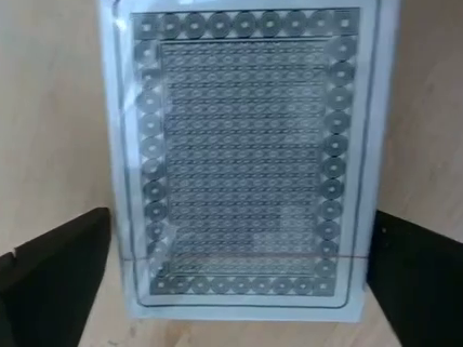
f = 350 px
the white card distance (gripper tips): 35mm
